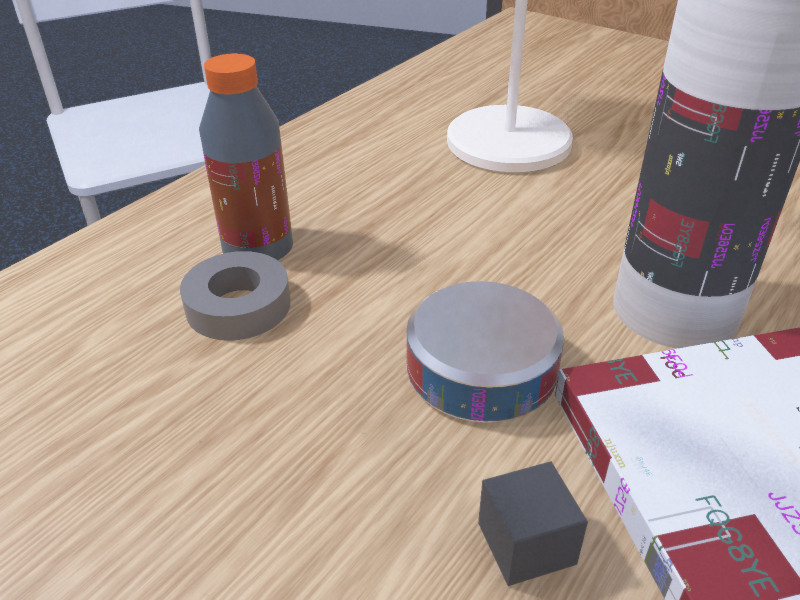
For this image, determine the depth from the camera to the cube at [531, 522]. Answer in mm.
311
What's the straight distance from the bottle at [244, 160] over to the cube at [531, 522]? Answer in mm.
276
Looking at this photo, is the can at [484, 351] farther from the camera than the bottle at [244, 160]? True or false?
False
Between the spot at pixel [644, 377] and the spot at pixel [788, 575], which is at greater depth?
spot at pixel [644, 377]
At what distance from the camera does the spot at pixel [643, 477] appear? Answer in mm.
342
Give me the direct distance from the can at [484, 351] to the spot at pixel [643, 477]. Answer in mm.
98
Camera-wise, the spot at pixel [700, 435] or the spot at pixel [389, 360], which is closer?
spot at pixel [700, 435]
